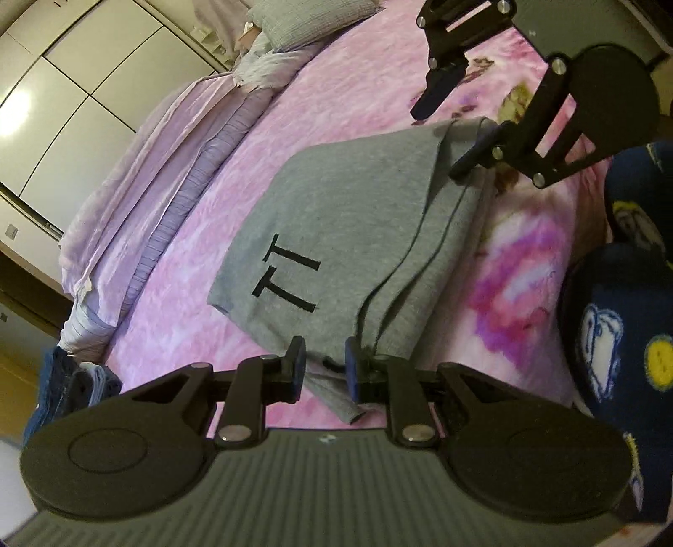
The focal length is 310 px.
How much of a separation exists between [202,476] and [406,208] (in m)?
0.185

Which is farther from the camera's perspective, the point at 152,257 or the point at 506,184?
the point at 152,257

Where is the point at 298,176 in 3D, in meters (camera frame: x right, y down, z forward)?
(-0.030, -0.088, 0.293)

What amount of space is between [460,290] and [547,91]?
0.122 metres

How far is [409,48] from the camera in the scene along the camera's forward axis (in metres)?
0.446

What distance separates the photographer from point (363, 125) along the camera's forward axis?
1.248 ft

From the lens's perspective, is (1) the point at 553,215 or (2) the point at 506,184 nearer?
(1) the point at 553,215

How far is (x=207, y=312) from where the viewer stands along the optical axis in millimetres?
390

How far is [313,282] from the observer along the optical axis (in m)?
0.216

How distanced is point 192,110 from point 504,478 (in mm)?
863

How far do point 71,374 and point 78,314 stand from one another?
24.5 cm

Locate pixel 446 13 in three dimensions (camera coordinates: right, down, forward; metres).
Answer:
(0.065, -0.139, 0.119)

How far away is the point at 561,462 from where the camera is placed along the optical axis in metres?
0.040

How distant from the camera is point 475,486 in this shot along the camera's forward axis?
0.136 ft

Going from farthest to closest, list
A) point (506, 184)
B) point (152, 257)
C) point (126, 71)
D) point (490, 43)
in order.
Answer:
point (126, 71)
point (152, 257)
point (490, 43)
point (506, 184)

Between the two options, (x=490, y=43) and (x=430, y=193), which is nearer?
(x=430, y=193)

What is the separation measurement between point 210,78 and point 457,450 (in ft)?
2.922

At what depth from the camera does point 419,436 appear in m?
0.058

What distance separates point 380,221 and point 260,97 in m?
0.760

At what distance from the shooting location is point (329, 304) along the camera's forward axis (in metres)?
0.196

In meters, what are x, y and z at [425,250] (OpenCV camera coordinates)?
(0.055, -0.010, 0.174)

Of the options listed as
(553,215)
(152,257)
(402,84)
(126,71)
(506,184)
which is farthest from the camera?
(126,71)

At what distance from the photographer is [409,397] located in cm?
7.5
